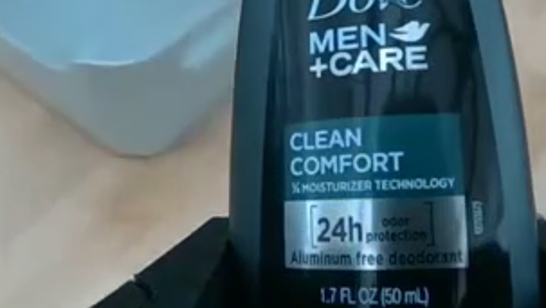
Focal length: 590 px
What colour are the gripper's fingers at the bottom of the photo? Black
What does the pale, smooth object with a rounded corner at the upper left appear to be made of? Smooth plastic
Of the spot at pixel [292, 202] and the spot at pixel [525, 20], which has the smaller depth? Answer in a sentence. It's the spot at pixel [292, 202].
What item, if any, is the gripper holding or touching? The gripper appears to be holding a Dove Men+Care deodorant.
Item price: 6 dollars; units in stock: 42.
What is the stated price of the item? The stated price of the item is 6 dollars.
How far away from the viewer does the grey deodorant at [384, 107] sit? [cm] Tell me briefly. Roughly 7.8 cm.
